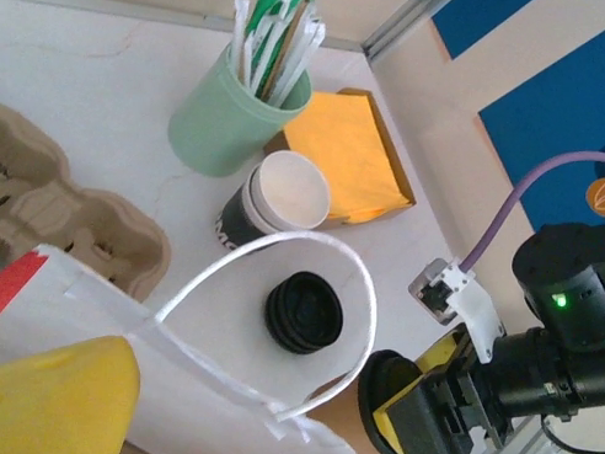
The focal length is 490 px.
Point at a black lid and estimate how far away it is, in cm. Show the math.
Location: (301, 309)
Opposite edges: (286, 280), (320, 349)
Size in pixels = √((320 − 286)² + (349 − 280)²) = 77 px
Real size ≈ 8.6 cm
Distance = focal length × real size / size in pixels = 490 × 8.6 / 77 = 54.7 cm
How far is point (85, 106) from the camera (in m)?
0.53
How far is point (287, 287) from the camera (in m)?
0.55
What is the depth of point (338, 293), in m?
0.65
